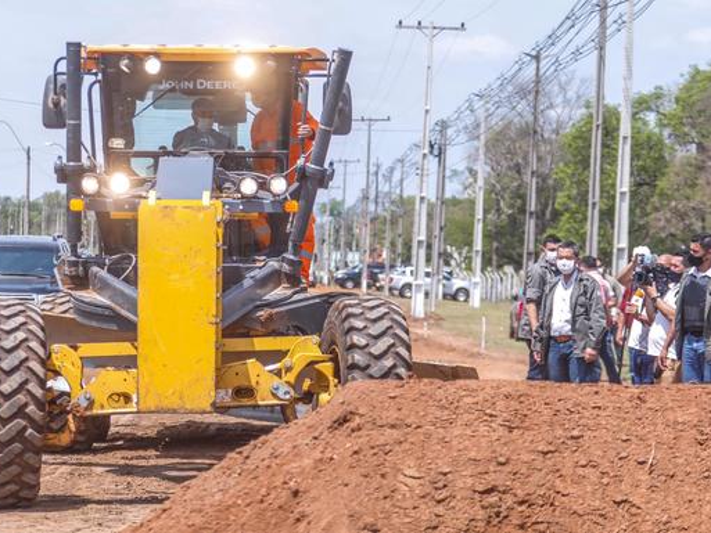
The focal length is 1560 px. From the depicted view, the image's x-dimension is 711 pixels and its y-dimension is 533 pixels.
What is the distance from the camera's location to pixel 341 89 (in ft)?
40.9

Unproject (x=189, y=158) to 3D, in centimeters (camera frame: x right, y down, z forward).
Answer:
(-126, -82, 1177)

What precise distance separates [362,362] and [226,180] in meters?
2.44

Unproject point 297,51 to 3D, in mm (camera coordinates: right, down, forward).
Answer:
(-495, -1826, 13225)

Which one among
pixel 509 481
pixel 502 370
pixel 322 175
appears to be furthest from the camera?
pixel 502 370

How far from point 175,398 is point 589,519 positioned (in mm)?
3587

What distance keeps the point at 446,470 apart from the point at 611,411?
3.84 ft

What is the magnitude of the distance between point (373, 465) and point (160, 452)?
640 centimetres

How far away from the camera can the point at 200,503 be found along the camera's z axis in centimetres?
828

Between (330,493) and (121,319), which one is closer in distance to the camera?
(330,493)

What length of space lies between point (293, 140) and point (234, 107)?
58cm

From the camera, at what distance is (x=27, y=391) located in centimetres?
1024

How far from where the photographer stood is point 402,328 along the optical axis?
11.0 meters

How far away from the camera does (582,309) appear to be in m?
14.6

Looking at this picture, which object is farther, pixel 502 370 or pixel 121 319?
pixel 502 370

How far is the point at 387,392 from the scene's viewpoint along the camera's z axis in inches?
342

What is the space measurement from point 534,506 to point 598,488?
0.36m

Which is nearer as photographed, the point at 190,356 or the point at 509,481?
the point at 509,481

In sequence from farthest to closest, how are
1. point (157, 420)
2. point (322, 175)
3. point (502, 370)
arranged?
point (502, 370) → point (157, 420) → point (322, 175)

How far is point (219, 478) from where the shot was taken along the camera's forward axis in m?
8.59

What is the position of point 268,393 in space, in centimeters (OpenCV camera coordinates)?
(-60, 88, 1069)

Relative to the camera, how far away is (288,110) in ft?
44.1

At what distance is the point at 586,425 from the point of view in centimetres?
821
